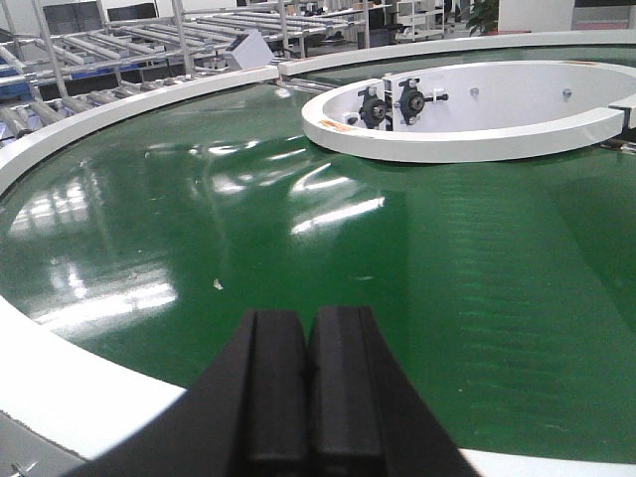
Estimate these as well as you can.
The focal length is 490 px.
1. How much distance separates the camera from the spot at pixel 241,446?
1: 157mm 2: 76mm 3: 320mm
2
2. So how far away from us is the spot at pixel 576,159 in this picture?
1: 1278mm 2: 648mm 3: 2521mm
2
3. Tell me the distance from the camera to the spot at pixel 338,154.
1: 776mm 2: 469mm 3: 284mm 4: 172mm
1
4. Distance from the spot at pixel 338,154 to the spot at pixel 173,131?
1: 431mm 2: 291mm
1
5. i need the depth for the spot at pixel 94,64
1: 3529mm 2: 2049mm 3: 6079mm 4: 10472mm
2
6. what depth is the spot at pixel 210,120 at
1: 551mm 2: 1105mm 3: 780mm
2
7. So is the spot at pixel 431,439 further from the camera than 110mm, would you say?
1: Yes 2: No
2
